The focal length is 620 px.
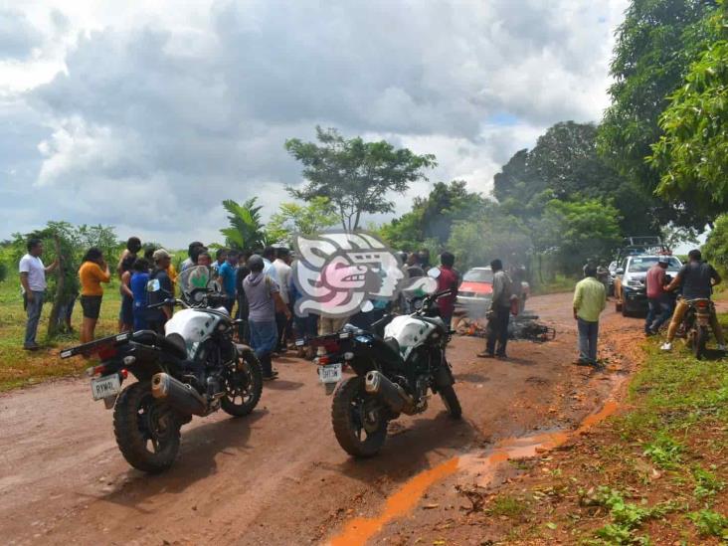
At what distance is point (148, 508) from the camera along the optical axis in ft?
14.9

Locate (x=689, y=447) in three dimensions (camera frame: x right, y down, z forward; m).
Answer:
(2.77, 1.48, 5.25)

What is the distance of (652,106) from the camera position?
1469 centimetres

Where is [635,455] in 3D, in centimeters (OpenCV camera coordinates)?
(225, 152, 512)

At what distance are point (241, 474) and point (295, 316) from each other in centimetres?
563

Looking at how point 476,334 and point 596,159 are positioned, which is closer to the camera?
point 476,334

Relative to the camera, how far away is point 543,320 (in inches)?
675

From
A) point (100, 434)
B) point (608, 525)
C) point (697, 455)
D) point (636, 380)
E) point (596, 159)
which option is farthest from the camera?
point (596, 159)

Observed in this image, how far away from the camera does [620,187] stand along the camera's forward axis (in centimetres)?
4034

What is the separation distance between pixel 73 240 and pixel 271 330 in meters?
6.15

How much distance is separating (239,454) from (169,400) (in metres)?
0.92

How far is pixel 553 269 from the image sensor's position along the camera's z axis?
33969 mm

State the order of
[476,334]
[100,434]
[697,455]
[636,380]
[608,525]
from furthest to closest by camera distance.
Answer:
[476,334]
[636,380]
[100,434]
[697,455]
[608,525]

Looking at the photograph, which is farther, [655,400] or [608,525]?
[655,400]

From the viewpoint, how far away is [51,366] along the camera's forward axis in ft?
31.4

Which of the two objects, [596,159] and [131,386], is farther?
[596,159]

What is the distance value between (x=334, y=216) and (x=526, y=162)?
1832 cm

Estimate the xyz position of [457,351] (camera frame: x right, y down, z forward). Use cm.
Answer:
(171, 143, 1127)

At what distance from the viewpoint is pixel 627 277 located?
57.7 ft

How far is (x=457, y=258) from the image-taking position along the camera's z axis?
30.5m

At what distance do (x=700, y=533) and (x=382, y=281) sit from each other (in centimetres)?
840

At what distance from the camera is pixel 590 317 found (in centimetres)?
998

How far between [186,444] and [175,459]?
506 mm
